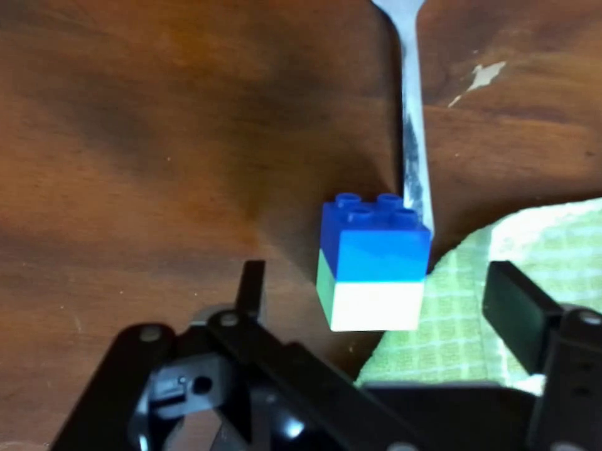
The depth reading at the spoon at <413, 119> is 17.0 centimeters.
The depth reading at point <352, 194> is 17.6 centimeters.
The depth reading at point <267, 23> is 15.3 centimeters.
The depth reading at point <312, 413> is 8.0 centimeters.
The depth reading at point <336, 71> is 16.2 centimeters.
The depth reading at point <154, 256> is 17.7 centimeters.
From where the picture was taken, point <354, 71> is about 16.3 centimeters away.
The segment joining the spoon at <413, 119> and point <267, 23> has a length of 6.2 centimeters.
